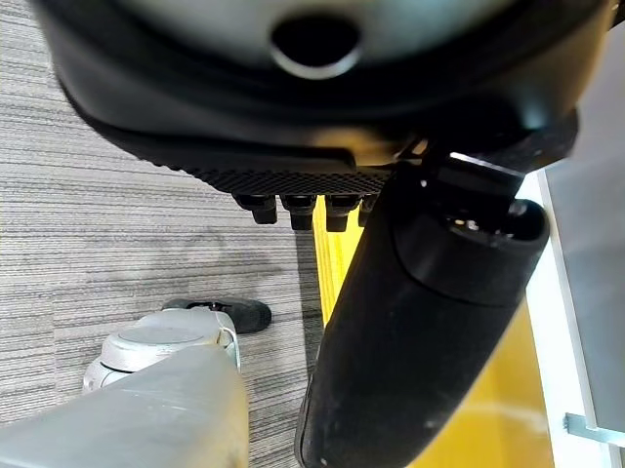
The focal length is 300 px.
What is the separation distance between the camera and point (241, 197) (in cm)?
12.7

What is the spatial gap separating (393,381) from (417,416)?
0.042 ft

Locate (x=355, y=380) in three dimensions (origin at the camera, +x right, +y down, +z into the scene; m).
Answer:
(0.009, 0.042, 0.092)

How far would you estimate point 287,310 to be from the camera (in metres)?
0.62

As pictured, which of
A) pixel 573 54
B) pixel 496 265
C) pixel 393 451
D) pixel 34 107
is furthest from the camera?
pixel 34 107

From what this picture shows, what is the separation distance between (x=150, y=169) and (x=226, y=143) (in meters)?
0.58

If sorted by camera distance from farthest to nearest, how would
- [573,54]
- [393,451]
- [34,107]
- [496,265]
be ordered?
[34,107] > [393,451] > [496,265] > [573,54]

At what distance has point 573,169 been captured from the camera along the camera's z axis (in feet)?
2.60

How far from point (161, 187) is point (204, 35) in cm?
58.2

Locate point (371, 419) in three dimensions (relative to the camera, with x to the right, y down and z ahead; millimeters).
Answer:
(14, 54, 92)

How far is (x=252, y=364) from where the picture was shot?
0.57 metres

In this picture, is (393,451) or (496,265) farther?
(393,451)

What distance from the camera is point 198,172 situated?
3.06 inches

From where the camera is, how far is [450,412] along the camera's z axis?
0.09 m

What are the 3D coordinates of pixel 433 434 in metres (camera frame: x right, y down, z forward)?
(0.032, 0.056, 0.088)

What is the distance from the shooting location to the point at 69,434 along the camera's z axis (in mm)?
93

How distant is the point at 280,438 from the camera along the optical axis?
0.58 m

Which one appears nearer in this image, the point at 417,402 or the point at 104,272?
the point at 417,402

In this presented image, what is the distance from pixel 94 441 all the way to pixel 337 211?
11.9 centimetres

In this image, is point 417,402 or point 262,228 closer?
point 417,402

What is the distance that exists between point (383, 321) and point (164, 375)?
15.3 centimetres

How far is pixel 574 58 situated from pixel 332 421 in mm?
109

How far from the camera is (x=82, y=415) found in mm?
109
